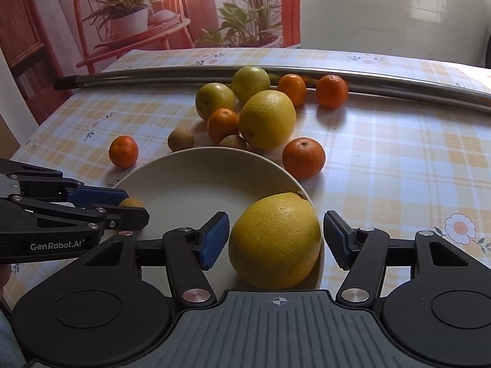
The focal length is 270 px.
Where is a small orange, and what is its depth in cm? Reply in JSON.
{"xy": [303, 154], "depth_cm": 23.0}
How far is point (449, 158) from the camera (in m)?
0.239
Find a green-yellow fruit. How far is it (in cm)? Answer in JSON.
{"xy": [213, 97], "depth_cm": 29.2}
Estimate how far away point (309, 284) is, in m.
0.140
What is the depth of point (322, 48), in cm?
139.3
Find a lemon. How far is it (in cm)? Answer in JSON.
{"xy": [267, 118], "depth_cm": 24.6}
